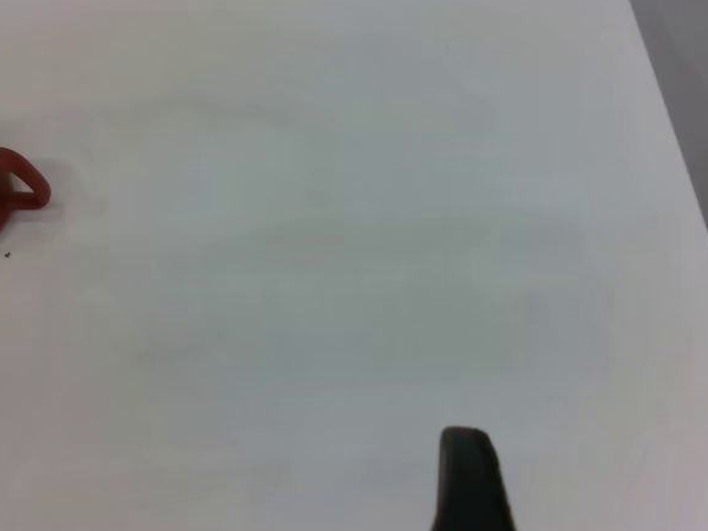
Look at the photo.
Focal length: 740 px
The range from the camera to the spot at column 279, row 429 is 49cm.
The depth of the spot at column 451, row 127 is 62cm.
In this image, the depth of the spot at column 284, row 135 is roughly 62cm.
